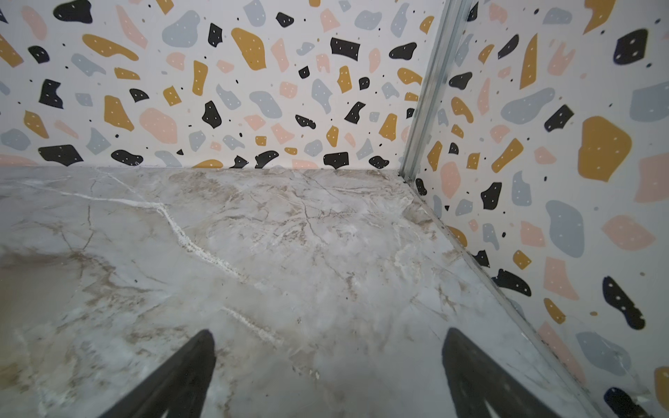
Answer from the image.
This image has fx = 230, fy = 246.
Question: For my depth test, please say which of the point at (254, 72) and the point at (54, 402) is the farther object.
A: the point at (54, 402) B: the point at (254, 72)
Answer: B: the point at (254, 72)

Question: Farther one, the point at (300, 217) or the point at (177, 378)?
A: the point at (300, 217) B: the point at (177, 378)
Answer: A: the point at (300, 217)

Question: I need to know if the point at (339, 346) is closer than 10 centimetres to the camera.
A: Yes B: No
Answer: B: No

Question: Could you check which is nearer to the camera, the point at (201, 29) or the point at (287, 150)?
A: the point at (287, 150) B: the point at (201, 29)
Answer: B: the point at (201, 29)

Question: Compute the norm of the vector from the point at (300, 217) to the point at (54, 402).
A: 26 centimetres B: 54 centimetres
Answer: A: 26 centimetres

